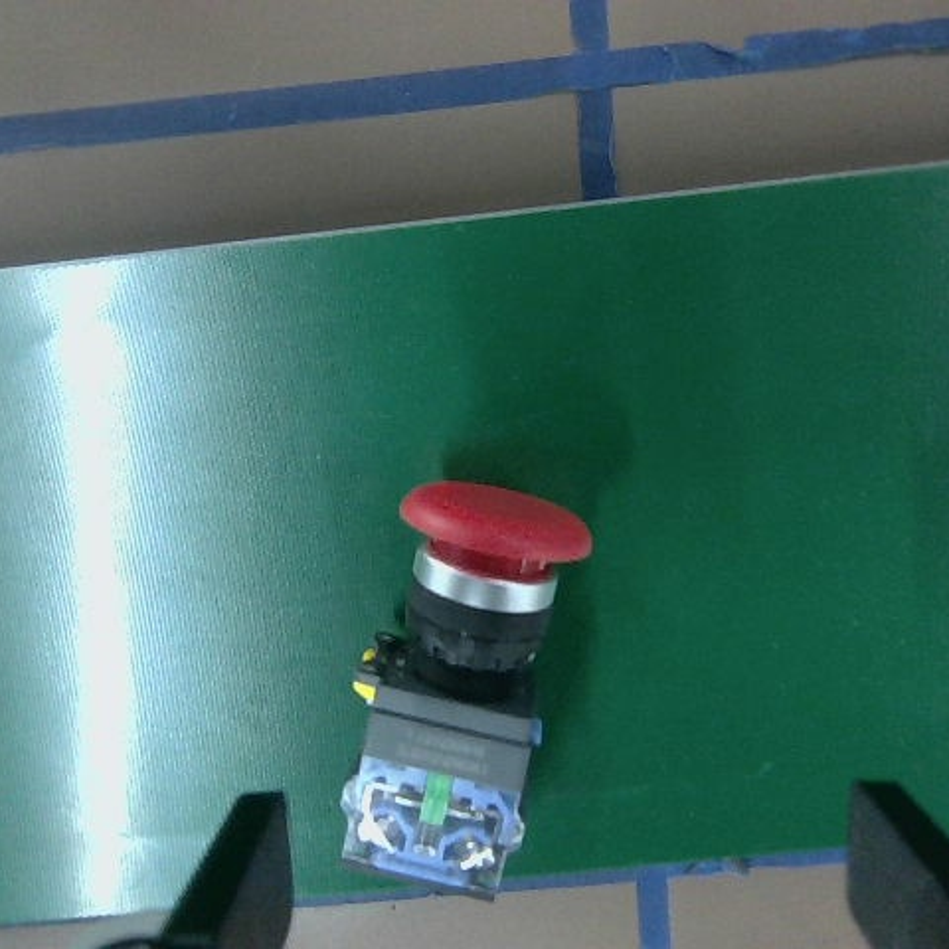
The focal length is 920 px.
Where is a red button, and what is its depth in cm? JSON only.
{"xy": [497, 532], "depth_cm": 18.0}
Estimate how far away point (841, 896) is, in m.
0.294
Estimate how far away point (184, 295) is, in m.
0.197
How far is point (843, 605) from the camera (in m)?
0.204
